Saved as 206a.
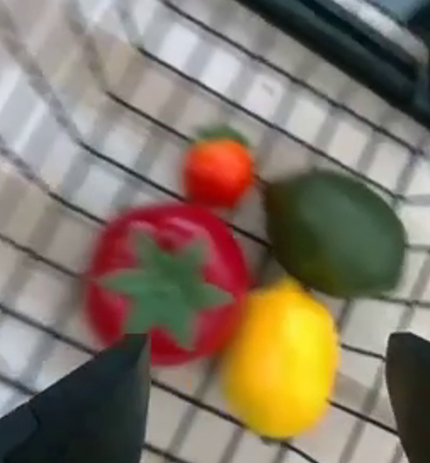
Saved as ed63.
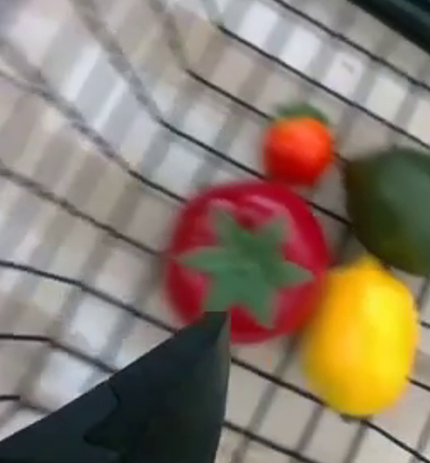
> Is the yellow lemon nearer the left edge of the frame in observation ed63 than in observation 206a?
no
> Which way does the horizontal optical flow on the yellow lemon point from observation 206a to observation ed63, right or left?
right
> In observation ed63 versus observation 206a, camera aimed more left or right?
left
